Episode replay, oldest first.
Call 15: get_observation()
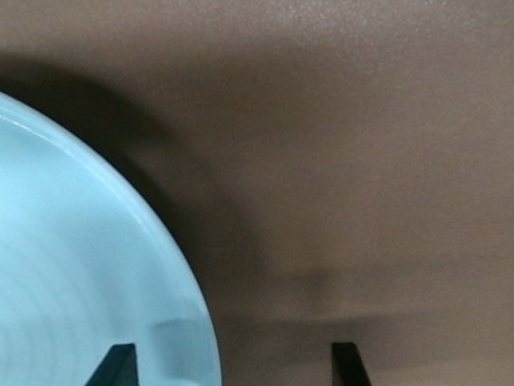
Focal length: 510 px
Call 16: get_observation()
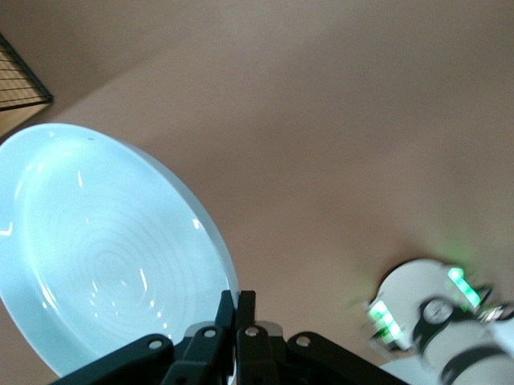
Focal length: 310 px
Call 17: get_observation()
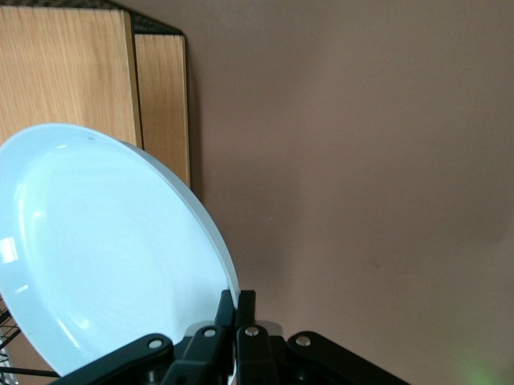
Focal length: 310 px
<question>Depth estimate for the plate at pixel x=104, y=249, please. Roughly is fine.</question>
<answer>19cm.</answer>
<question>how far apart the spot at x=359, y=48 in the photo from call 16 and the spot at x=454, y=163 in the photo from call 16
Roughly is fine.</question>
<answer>26cm.</answer>
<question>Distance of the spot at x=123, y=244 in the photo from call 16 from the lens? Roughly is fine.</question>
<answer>18cm.</answer>
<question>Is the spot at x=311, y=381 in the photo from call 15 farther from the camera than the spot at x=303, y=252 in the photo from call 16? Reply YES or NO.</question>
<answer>NO.</answer>
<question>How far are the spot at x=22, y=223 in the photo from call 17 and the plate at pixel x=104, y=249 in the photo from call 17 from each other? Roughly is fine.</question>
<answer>6cm.</answer>
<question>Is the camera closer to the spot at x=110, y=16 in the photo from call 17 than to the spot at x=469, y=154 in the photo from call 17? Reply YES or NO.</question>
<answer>YES.</answer>
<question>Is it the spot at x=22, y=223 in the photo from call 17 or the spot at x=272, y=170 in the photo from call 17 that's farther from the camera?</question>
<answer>The spot at x=272, y=170 in the photo from call 17.</answer>
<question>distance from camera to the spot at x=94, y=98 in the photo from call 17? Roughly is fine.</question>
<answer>27cm.</answer>
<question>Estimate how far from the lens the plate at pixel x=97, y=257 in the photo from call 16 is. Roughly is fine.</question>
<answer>19cm.</answer>
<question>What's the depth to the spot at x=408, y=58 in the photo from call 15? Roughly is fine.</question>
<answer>14cm.</answer>
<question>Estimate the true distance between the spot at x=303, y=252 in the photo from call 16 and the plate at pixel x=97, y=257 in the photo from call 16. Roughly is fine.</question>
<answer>43cm.</answer>
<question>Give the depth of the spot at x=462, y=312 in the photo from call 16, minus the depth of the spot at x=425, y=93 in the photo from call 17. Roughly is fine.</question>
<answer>10cm.</answer>
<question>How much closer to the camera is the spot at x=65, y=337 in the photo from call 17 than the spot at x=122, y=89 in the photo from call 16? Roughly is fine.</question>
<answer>24cm.</answer>
